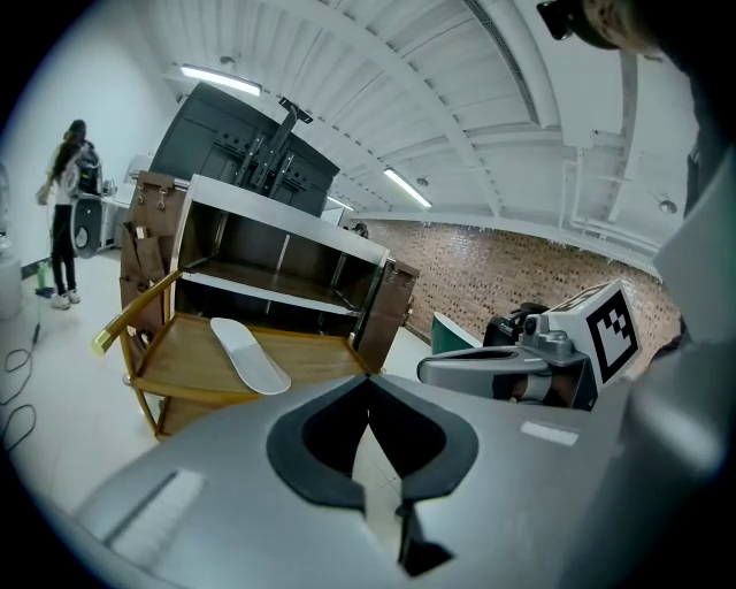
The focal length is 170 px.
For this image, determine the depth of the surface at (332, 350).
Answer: 0.648 meters.
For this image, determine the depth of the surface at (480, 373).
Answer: 0.107 meters.
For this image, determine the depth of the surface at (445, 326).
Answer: 2.563 meters.
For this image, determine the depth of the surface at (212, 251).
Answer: 0.717 meters.
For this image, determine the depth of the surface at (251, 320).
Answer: 0.907 meters.
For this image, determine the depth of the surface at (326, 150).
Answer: 3.296 meters.
